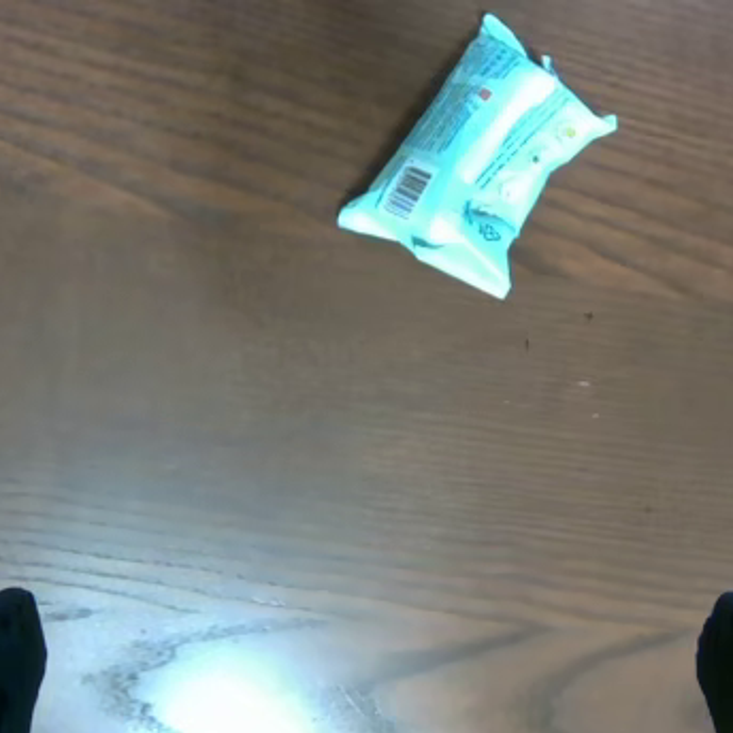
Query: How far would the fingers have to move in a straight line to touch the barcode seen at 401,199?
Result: Around 245 mm
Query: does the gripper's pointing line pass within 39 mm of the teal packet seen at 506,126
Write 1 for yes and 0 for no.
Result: 0
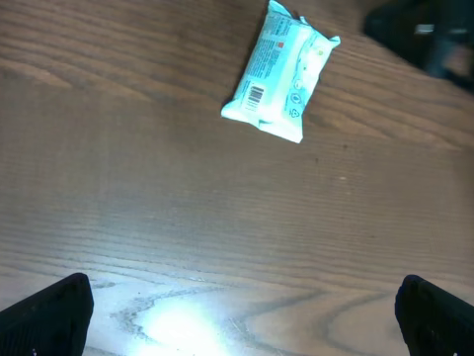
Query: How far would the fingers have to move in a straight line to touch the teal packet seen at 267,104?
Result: Around 241 mm
